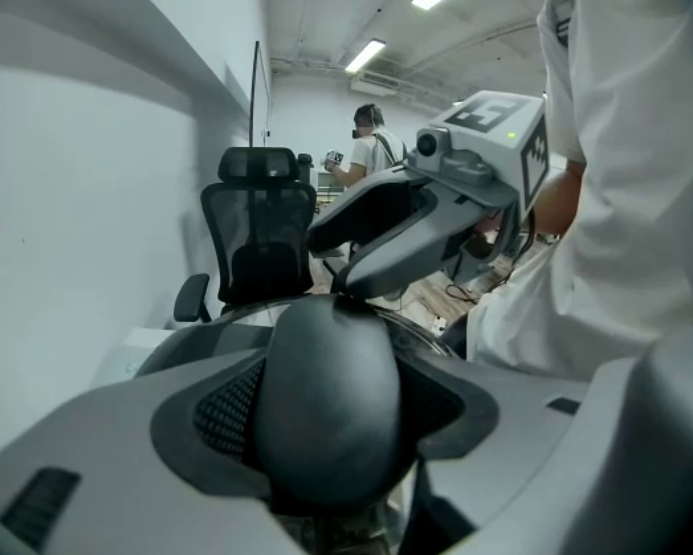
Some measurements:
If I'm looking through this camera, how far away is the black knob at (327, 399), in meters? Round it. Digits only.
0.09
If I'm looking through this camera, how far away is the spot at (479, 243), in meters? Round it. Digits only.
0.14
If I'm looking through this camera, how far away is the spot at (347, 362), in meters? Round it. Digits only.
0.10
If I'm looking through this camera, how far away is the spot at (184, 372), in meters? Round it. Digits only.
0.07
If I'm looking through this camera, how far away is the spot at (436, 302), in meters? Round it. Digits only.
1.97
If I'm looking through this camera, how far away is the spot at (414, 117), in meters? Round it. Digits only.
3.75
